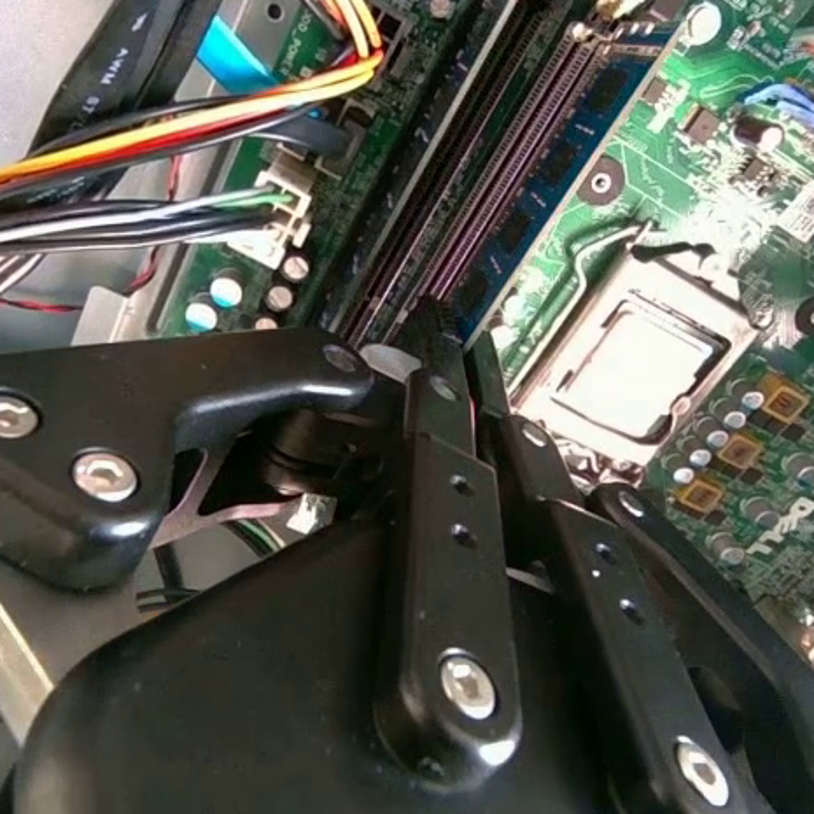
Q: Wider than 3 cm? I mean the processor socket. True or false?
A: True
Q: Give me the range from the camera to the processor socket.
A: 18.4 cm
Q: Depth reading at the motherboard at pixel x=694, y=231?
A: 17.5 cm
